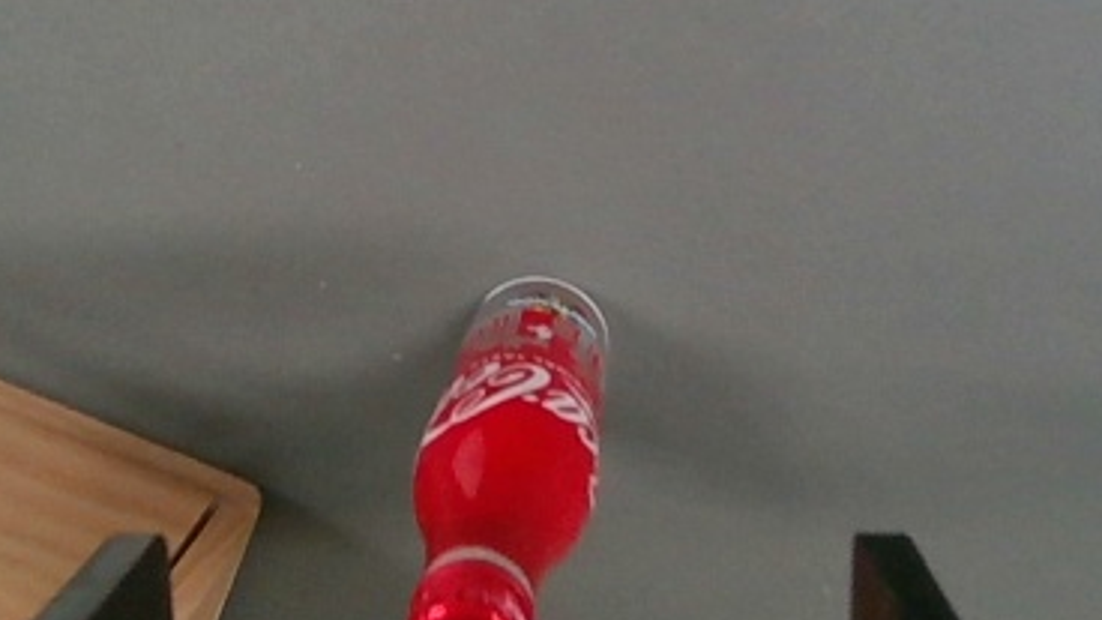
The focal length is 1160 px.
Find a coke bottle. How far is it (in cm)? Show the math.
Pixel: (507, 456)
Opposite edges: (413, 486), (593, 498)
Span in the image = sqrt((593 - 413)^2 + (498 - 486)^2) = 180 px
Real span ≈ 4.9 cm
Distance from the camera = focal length * real span / span in the image = 1160 * 4.9 / 180 = 31.6 cm
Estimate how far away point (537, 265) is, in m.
0.422
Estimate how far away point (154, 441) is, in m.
0.439
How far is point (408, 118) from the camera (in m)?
0.411
